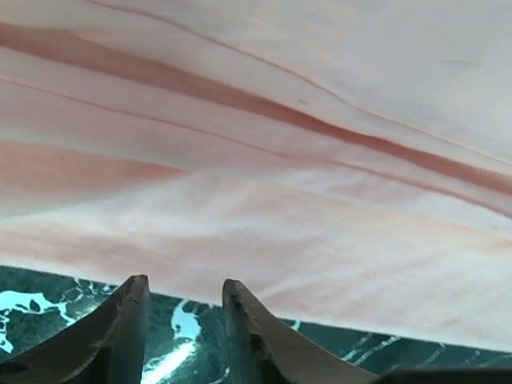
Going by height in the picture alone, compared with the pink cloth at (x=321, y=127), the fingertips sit lower.
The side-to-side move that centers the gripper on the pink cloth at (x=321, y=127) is 5.0 cm to the right.
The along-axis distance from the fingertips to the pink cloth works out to 5.6 cm.
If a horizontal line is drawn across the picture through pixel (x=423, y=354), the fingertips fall above it.
